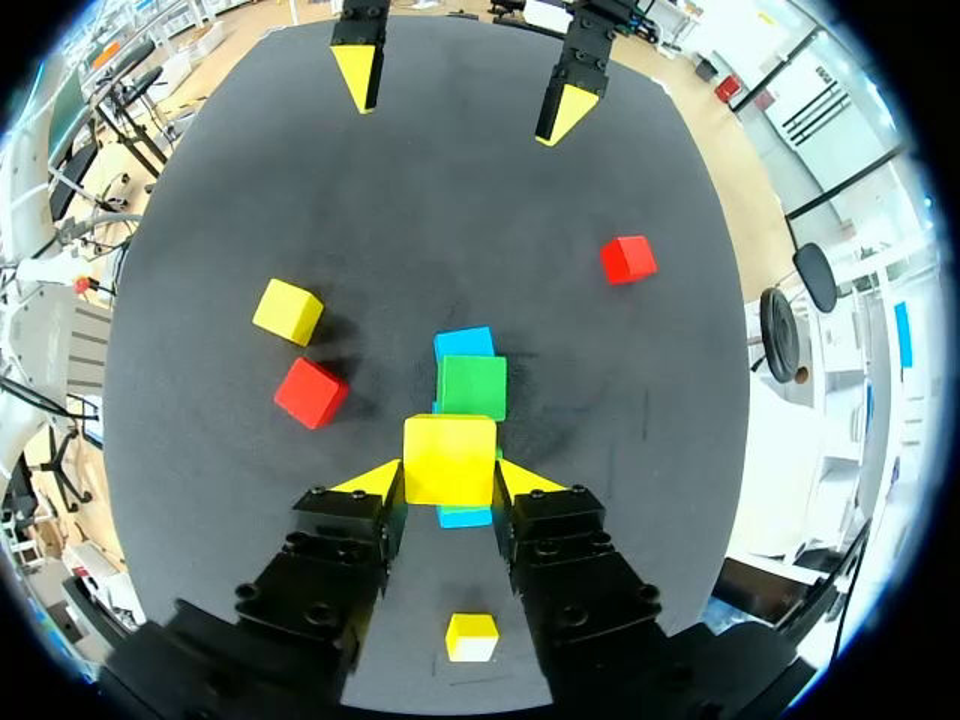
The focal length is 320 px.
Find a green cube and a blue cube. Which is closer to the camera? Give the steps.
Green cube: pixel (471, 381), depth: about 14.4 cm
Blue cube: pixel (471, 341), depth: about 17.7 cm
Compare the depths: 14.4 < 17.7
Answer: green cube
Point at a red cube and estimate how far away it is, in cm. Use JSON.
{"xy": [311, 393], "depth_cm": 16.0}
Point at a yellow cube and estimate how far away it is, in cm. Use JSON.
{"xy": [288, 311], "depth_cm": 16.5}
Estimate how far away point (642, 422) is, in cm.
21.8
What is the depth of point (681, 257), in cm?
24.9
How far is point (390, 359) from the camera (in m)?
0.199
